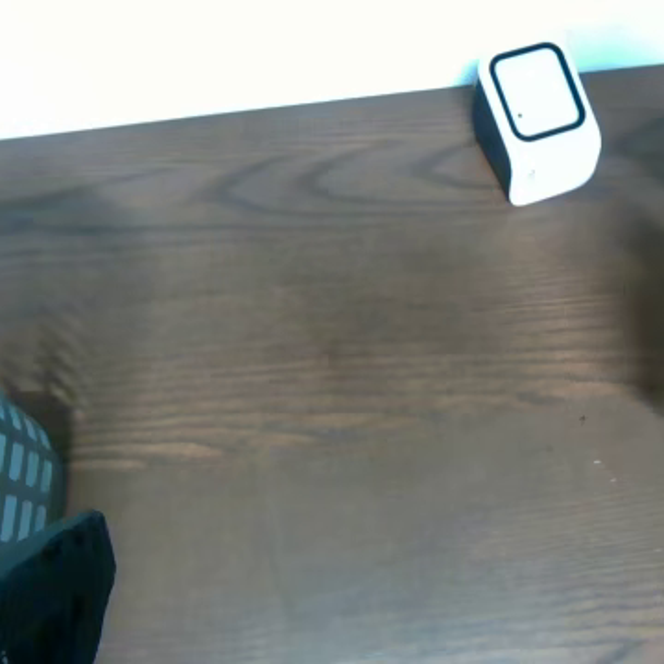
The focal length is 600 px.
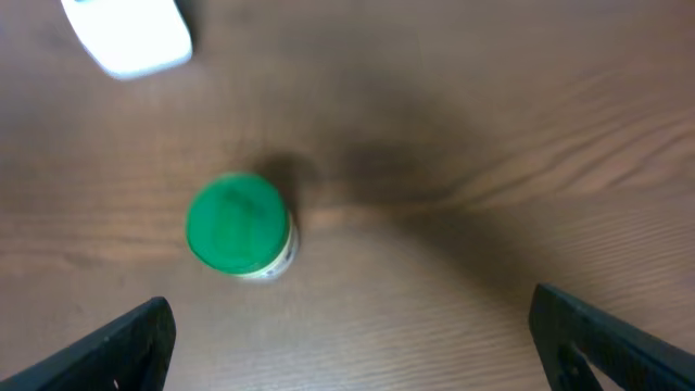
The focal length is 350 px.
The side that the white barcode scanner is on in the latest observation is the left.
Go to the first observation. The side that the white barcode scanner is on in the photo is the right.
